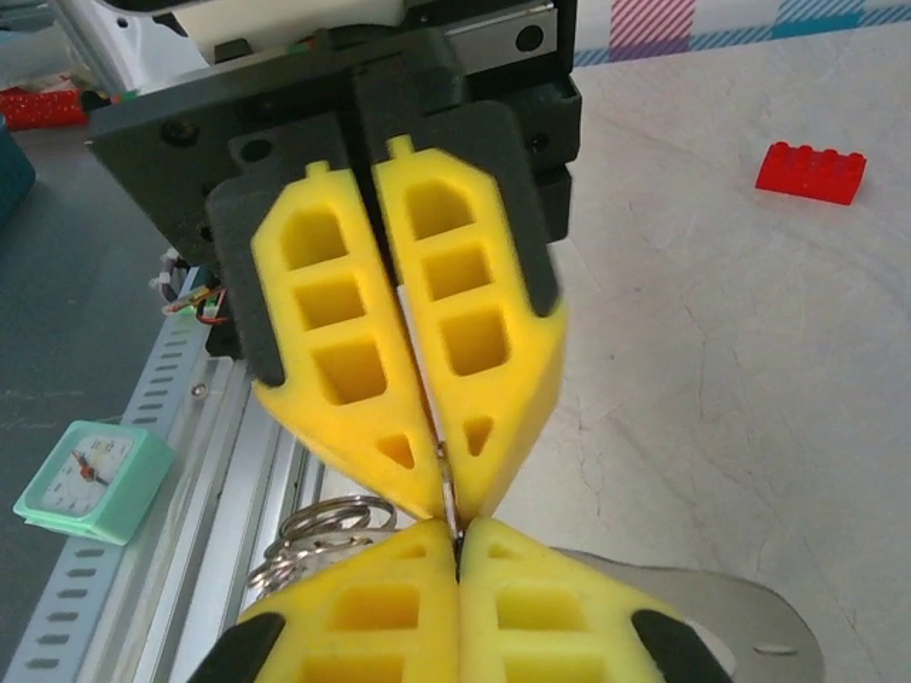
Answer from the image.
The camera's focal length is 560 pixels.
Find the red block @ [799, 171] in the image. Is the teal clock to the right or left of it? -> Left.
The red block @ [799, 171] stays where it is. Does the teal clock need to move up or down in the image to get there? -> Up.
